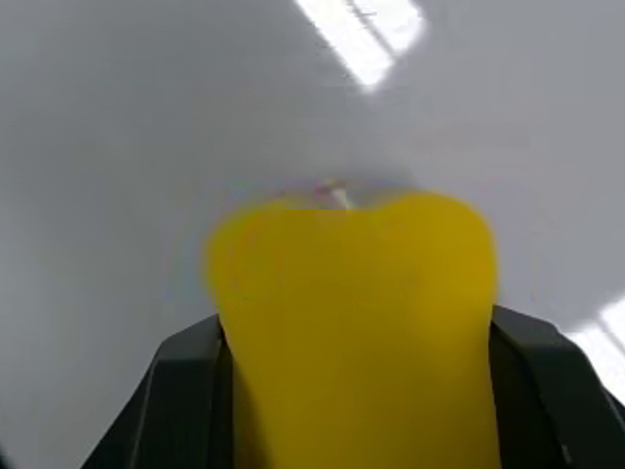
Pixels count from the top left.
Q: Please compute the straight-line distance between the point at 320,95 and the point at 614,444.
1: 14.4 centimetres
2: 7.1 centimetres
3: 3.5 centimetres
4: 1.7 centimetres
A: 2
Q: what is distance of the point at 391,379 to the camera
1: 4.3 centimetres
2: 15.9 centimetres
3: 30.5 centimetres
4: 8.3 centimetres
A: 4
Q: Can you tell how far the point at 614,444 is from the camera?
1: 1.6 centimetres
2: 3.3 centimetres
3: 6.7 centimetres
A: 3
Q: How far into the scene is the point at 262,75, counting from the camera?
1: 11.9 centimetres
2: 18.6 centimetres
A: 1
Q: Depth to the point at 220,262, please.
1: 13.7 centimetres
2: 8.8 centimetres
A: 2
